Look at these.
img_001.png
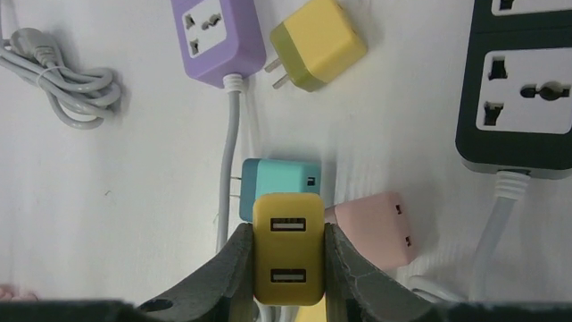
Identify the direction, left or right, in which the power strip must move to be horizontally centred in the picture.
left
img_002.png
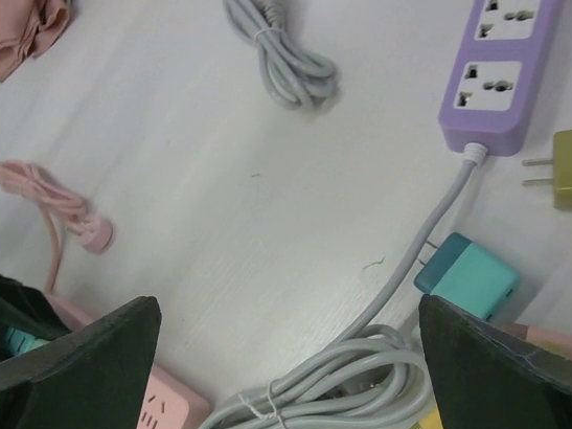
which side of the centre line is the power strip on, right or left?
right
